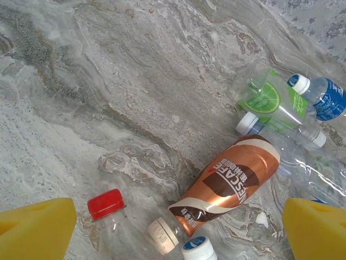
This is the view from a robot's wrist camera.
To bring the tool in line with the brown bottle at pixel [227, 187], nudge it right.
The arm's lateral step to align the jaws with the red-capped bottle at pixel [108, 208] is 2.3 in left.
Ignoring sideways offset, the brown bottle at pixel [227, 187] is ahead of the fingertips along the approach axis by 4.0 in.
